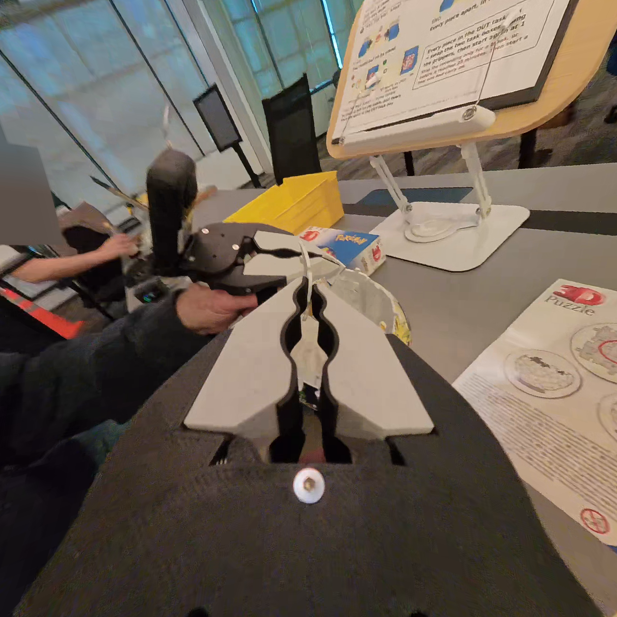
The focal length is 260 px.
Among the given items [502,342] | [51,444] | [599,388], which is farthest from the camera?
[51,444]

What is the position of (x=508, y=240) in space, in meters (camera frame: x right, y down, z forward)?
(0.278, -0.094, 0.359)

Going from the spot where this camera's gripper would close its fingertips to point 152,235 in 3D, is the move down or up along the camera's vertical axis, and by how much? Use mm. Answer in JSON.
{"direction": "up", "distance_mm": 49}

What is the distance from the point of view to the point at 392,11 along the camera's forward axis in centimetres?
35.1

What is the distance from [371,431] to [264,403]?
28mm

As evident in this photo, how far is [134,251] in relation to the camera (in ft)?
4.167

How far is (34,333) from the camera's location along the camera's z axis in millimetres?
660

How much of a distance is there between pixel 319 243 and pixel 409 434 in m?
0.439

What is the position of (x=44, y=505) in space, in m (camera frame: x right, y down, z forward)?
(-0.286, 0.213, 0.281)

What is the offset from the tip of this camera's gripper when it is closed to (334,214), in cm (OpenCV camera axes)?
(6.1, -20.9, 46.3)

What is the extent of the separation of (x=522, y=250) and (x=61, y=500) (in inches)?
25.16

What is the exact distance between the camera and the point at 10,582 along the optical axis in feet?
0.700

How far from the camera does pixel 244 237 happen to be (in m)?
0.270

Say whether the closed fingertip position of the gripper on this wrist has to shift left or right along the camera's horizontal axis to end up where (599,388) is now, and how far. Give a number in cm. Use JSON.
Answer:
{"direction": "right", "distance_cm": 22.8}

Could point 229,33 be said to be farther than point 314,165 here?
Yes

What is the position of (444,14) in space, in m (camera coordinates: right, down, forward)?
(0.156, -0.335, 0.295)

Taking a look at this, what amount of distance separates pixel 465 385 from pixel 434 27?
408mm

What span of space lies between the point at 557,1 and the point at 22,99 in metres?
5.558

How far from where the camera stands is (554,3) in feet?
0.725

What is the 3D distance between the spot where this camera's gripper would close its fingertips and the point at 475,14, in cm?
35.9

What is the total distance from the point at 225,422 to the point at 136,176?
5525 mm

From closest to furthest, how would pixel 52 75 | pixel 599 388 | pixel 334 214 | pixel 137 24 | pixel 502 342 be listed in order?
pixel 599 388
pixel 502 342
pixel 334 214
pixel 52 75
pixel 137 24

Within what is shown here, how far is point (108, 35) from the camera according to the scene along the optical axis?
358.2 centimetres

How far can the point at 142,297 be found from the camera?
72.9cm

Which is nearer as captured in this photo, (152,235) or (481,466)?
(481,466)

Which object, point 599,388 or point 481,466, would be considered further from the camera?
point 599,388

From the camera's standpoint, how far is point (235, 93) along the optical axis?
4.400m
